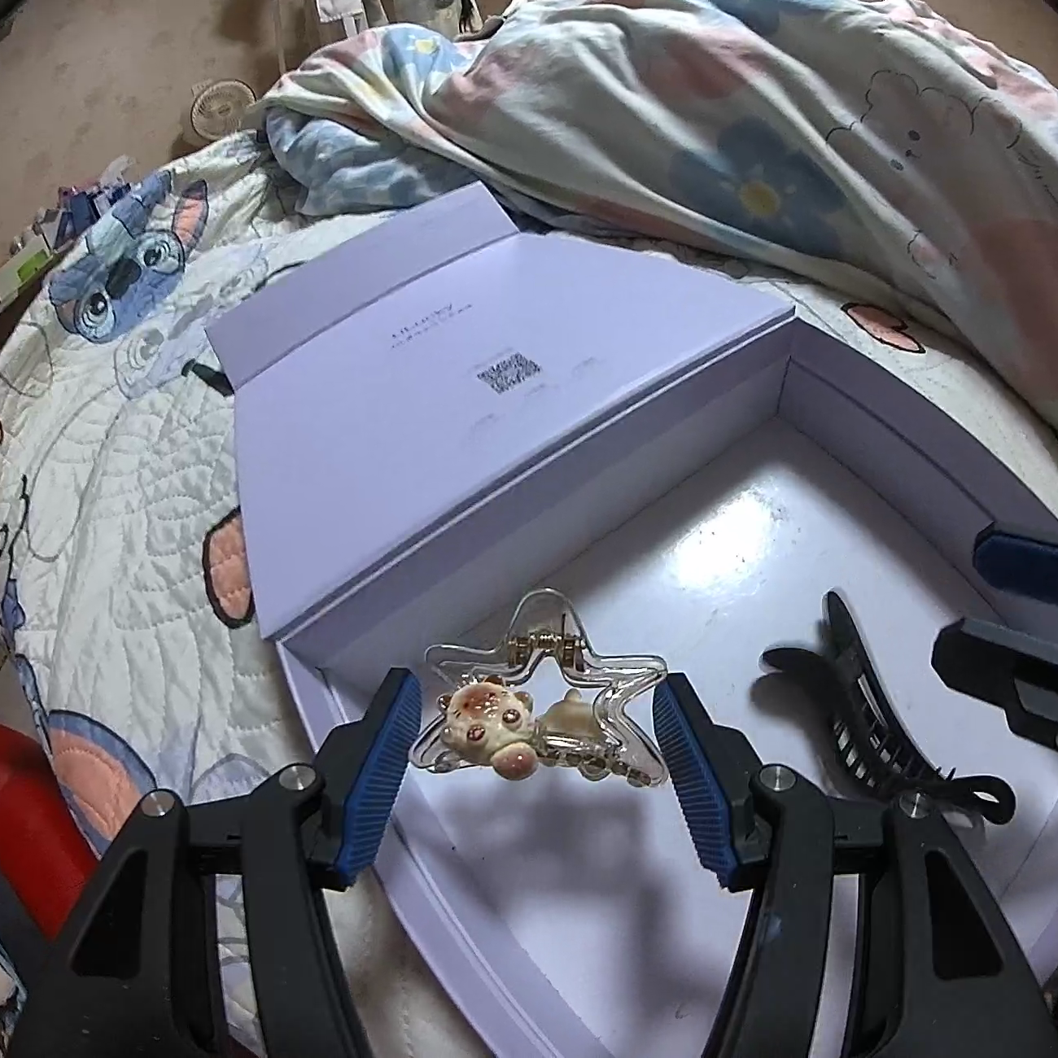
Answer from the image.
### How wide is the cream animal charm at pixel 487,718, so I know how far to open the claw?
1.8 cm

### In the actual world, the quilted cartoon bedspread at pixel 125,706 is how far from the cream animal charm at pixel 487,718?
18.2 cm

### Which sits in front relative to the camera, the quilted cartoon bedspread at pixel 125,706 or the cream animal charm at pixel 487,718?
the cream animal charm

